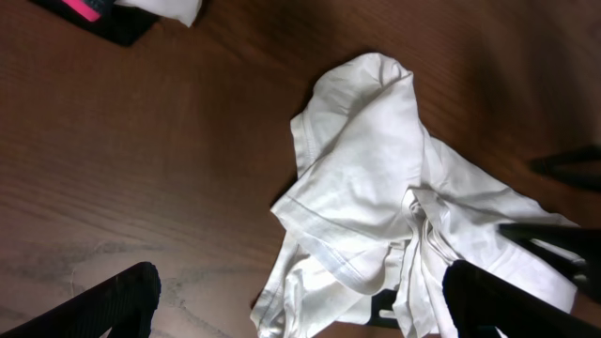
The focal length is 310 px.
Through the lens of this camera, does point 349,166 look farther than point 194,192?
Yes

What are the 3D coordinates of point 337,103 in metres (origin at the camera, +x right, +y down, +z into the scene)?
(0.034, -0.067, 0.308)

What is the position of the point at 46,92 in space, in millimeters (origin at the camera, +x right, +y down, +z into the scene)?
(-204, -61, 239)

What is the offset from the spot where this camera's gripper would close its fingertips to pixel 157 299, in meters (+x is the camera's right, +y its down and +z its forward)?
(-0.045, 0.007, -0.001)

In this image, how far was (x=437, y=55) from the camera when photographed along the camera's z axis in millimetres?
363

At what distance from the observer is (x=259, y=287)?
29.0cm

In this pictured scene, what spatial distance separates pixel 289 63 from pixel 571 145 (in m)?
0.43

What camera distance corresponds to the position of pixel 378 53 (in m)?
0.32

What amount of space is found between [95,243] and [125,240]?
0.02m

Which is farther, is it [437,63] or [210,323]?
[437,63]

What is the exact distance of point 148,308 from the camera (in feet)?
0.29

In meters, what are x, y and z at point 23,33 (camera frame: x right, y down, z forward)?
(-0.217, -0.106, 0.235)

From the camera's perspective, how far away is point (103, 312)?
70mm

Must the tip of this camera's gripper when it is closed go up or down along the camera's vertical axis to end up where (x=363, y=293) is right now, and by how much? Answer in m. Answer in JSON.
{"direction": "down", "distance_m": 0.084}

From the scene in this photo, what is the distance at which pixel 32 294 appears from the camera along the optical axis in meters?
0.23

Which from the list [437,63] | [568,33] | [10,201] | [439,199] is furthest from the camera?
[568,33]

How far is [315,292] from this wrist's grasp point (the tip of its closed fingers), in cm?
21.0

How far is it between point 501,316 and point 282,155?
0.24m

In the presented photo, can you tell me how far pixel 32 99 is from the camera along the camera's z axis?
0.774ft

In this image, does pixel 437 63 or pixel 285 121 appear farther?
pixel 437 63

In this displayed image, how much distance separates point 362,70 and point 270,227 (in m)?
0.18

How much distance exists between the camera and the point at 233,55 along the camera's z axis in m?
0.29

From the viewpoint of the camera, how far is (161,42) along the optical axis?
266 mm

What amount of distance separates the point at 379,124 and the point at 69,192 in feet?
0.92

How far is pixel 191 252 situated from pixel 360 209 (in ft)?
0.54

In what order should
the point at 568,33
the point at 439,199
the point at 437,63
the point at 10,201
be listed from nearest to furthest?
the point at 10,201
the point at 439,199
the point at 437,63
the point at 568,33

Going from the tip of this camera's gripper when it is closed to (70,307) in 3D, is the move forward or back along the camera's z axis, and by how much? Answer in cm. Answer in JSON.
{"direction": "back", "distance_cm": 3.1}
